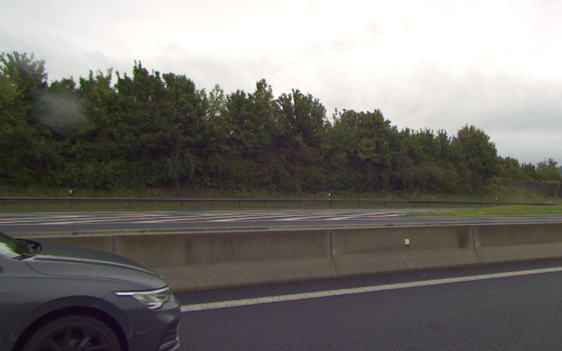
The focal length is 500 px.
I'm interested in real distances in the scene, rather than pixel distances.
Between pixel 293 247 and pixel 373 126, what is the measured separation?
5634 cm

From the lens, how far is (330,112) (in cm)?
6203

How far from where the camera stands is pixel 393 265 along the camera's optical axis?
347 inches

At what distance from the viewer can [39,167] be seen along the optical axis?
37.9m

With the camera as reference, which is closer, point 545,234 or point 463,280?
point 463,280

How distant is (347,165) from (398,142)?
9518 millimetres

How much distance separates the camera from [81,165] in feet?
129

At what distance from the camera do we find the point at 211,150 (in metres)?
48.1

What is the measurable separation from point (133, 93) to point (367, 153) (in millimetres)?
27643

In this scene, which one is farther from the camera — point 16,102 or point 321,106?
point 321,106

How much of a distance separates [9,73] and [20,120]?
435 centimetres

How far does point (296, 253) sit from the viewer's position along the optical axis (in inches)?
317

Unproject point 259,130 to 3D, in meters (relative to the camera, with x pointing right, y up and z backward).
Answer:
(-2.09, 4.31, -49.46)

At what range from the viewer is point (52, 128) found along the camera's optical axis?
39.8 meters

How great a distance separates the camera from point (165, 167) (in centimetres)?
4346

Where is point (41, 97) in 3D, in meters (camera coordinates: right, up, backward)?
(-18.51, 5.82, -39.55)

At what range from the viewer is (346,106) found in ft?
202

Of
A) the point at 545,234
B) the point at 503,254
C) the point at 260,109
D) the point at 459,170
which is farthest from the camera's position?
the point at 459,170

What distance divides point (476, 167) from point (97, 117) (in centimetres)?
5623

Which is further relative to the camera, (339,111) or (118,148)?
(339,111)

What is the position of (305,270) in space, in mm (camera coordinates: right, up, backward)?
(397, -1465, -7947)

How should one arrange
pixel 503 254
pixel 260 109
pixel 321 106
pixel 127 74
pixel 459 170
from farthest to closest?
1. pixel 459 170
2. pixel 321 106
3. pixel 260 109
4. pixel 127 74
5. pixel 503 254

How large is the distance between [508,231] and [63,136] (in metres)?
36.9
